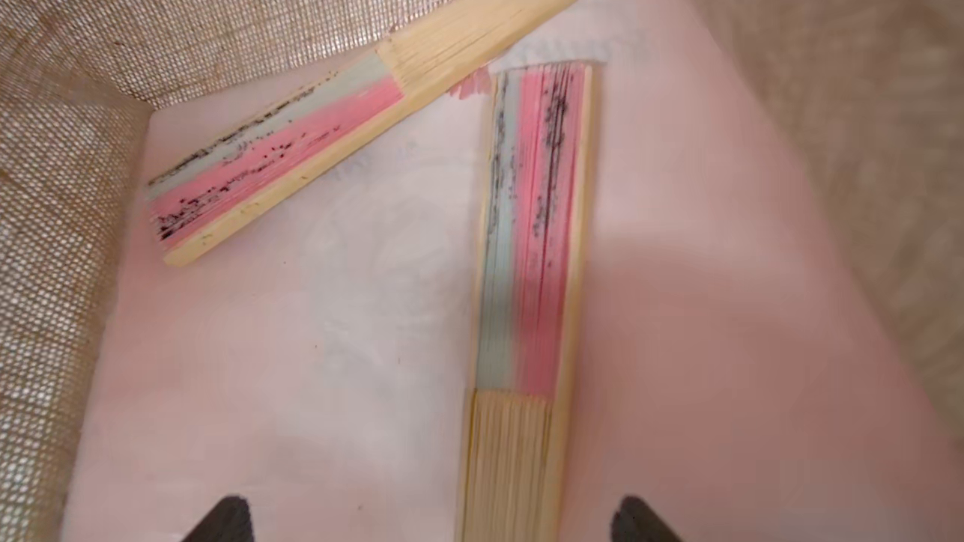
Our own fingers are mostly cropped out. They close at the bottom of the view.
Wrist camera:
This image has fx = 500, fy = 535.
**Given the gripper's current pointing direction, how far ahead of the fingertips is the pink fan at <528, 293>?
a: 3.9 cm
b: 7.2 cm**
b

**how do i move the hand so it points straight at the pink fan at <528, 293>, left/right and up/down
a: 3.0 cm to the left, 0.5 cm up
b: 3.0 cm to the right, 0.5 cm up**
b

